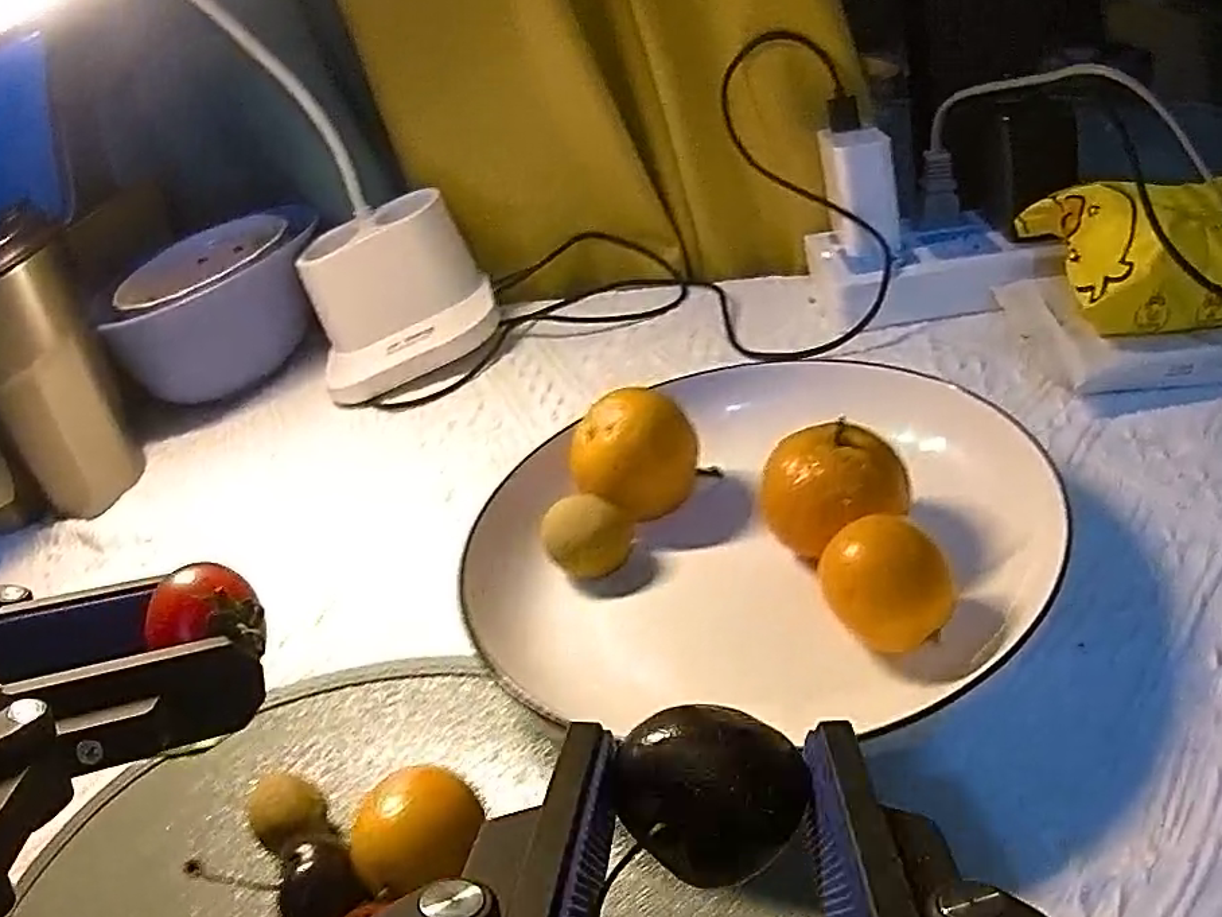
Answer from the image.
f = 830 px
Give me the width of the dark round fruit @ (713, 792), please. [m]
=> I'd estimate 0.027 m.
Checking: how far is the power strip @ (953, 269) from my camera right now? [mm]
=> Depth: 359 mm.
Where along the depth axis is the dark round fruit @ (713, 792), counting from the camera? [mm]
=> Somewhere near 109 mm.
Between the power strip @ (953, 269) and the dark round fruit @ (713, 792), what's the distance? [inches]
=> Roughly 12.4 in in a straight line.
